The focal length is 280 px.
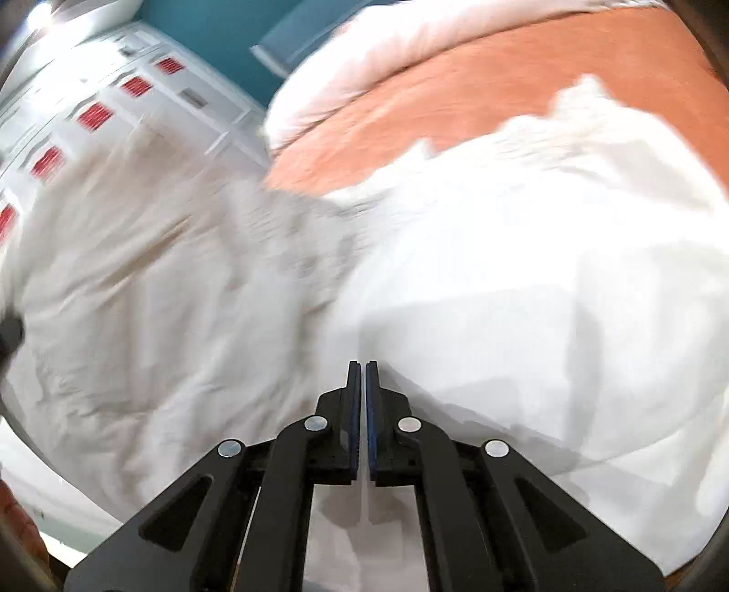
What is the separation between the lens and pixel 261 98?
1723mm

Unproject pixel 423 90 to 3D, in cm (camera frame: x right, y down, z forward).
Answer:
(12.3, -45.3, 48.2)

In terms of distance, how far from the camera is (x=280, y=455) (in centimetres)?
6.2

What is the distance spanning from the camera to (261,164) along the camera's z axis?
5.766 feet

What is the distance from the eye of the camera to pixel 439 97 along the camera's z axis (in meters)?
0.414

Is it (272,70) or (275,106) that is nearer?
(275,106)

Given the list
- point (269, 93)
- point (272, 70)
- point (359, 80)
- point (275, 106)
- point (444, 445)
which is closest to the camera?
point (444, 445)

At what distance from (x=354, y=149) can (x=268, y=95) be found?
1.898 m

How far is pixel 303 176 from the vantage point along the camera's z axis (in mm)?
641

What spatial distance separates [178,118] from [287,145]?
3.366ft

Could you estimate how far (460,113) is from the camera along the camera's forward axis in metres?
0.344

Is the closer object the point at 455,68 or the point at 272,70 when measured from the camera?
the point at 455,68

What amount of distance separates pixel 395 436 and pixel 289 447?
0.100ft

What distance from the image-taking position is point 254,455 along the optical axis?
67mm

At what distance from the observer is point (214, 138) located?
57.06 inches

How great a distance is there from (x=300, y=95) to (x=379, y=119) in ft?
1.810

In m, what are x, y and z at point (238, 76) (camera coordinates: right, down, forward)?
(-1.010, -1.739, 1.519)
